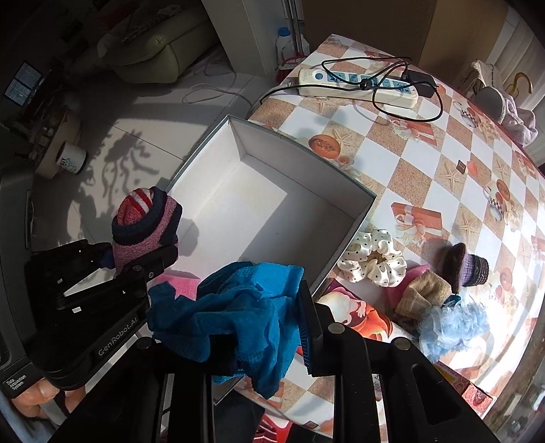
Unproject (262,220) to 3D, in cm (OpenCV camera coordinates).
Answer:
(-1.4, -0.1, 31.0)

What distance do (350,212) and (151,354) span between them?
0.882 ft

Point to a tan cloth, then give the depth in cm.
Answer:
[423, 293], 21.1 cm

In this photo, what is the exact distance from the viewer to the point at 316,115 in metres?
0.338

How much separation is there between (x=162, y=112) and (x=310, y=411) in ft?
5.256

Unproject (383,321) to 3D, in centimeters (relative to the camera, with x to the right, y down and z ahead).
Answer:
(12.3, 10.9, 19.8)

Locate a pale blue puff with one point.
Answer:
(455, 325)

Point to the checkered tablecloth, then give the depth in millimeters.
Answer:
(430, 160), 285 millimeters

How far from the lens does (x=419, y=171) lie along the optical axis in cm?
28.6

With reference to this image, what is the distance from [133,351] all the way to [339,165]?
0.326 meters

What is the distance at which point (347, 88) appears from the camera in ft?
1.007

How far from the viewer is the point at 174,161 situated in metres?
1.063

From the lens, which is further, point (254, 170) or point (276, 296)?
point (254, 170)

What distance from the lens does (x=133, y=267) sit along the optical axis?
0.125 meters

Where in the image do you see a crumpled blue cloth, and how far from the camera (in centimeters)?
(237, 318), 7.1 centimeters

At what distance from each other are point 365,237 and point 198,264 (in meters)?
0.239

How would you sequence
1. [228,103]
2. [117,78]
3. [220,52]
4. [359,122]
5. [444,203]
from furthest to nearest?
[117,78]
[220,52]
[228,103]
[359,122]
[444,203]

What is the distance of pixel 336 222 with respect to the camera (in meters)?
0.291

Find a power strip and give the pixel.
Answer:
[356, 84]

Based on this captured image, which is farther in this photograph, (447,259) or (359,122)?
(359,122)

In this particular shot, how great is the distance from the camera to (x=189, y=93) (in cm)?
117.6

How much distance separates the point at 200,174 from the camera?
27.7 centimetres

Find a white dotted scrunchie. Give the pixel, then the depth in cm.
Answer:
[374,262], 24.7 cm
